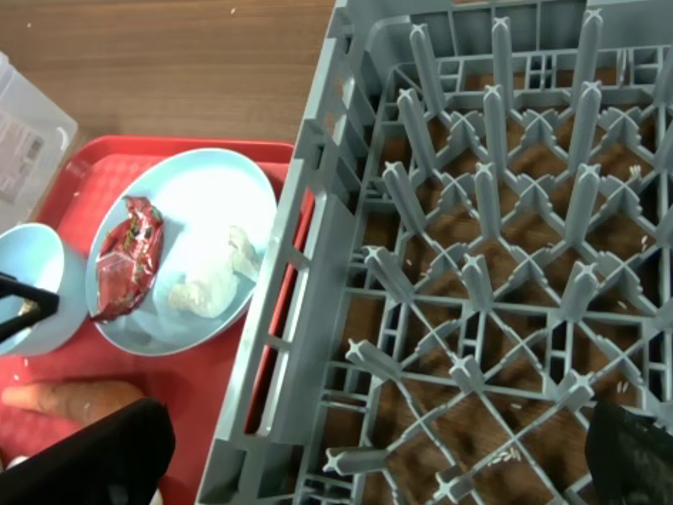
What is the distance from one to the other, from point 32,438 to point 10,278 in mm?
158

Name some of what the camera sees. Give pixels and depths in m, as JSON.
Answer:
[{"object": "grey rack", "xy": [608, 283], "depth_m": 0.260}]

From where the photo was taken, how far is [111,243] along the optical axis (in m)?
0.412

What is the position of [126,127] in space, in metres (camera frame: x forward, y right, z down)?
(0.513, -0.223, -0.134)

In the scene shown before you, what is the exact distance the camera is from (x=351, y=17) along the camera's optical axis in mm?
330

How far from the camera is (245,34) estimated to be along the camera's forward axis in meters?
0.504

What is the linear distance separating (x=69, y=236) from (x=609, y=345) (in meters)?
0.479

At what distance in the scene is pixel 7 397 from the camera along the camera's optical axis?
398mm

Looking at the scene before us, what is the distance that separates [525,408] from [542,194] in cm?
13.4

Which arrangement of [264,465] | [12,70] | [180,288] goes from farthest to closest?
1. [12,70]
2. [180,288]
3. [264,465]

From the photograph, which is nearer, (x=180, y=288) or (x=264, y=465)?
(x=264, y=465)

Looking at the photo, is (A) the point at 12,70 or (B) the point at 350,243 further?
(A) the point at 12,70

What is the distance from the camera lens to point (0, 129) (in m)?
0.463

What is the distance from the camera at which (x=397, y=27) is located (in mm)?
357

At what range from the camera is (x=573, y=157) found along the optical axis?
28.8cm

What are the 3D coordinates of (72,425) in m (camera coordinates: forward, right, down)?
(0.389, -0.212, 0.140)

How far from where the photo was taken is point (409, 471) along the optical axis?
0.919ft

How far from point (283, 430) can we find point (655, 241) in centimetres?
25.3
